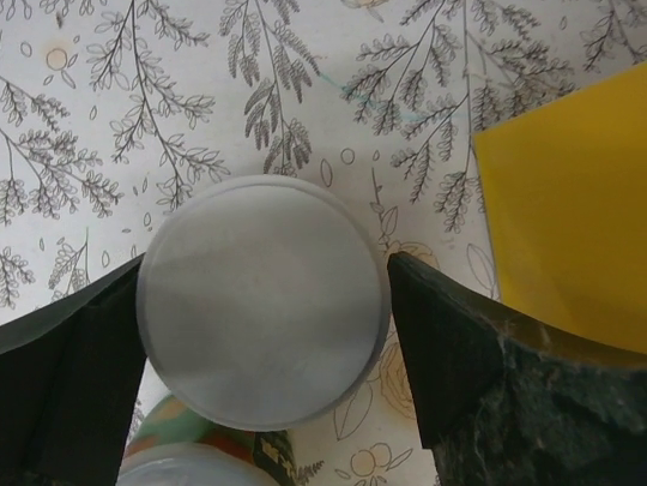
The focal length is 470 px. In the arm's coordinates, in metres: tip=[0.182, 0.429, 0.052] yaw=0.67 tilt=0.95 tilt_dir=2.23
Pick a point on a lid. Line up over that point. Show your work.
Lid: pixel (264, 291)
Going straight down, the gripper lands at: (275, 262)
Gap right in the picture ≈ -0.003 m
Gap up in the picture ≈ -0.005 m
Picture right, in the arm's axes = (cos(yaw), sin(yaw)) = (cos(0.67), sin(0.67)) = (0.784, 0.621)
Picture up, in the arm's axes = (-sin(yaw), cos(yaw)) = (-0.621, 0.784)
Move = gap right × picture right + gap up × picture up = -0.003 × (0.784, 0.621) + (-0.005) × (-0.621, 0.784) = (0.001, -0.006) m
New position = tip + move = (0.182, 0.429) + (0.001, -0.006) = (0.183, 0.423) m
Distance to move = √(0.001² + (-0.006)²) = 0.006 m
Already lined up (within 0.02 m)? 0.006 < 0.02, so yes
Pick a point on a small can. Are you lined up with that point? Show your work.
Small can: pixel (179, 449)
Going straight down, the gripper lands at: (275, 262)
Gap right in the picture ≈ -0.026 m
Gap up in the picture ≈ -0.049 m
Picture right, in the arm's axes = (cos(yaw), sin(yaw)) = (cos(0.67), sin(0.67)) = (0.784, 0.621)
Picture up, in the arm's axes = (-sin(yaw), cos(yaw)) = (-0.621, 0.784)
Move = gap right × picture right + gap up × picture up = -0.026 × (0.784, 0.621) + (-0.049) × (-0.621, 0.784) = (0.010, -0.055) m
New position = tip + move = (0.182, 0.429) + (0.010, -0.055) = (0.192, 0.374) m
Distance to move = √(0.010² + (-0.055)²) = 0.056 m
Lined up (within 0.02 m)? 0.056 ≥ 0.02, so no
